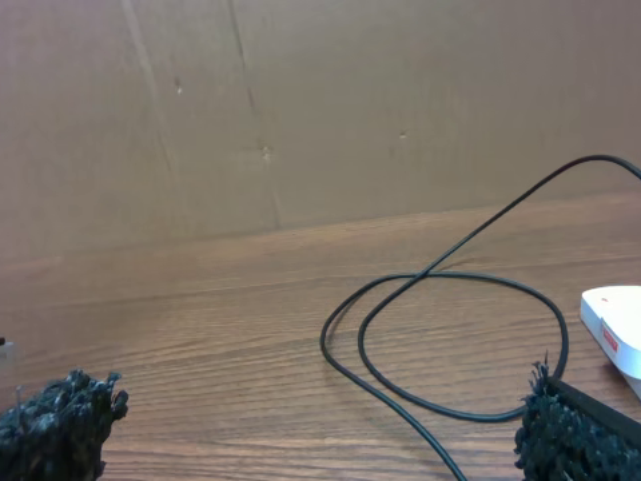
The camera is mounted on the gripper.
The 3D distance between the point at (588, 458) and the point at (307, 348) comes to 33.3 cm.
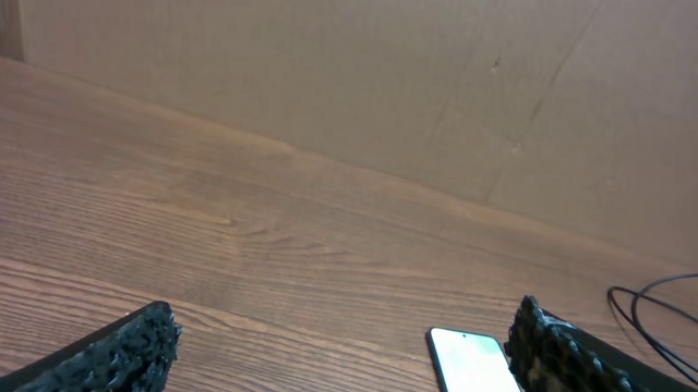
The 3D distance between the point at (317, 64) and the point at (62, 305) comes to 42.5 cm.
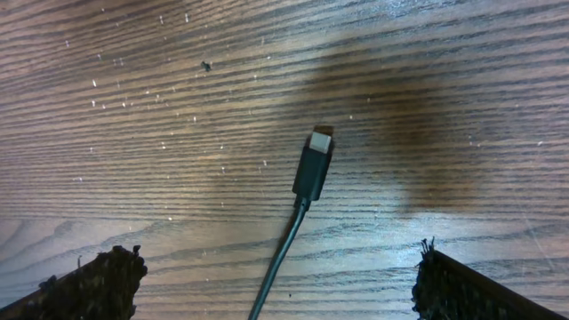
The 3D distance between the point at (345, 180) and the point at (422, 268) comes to 4.3 cm.
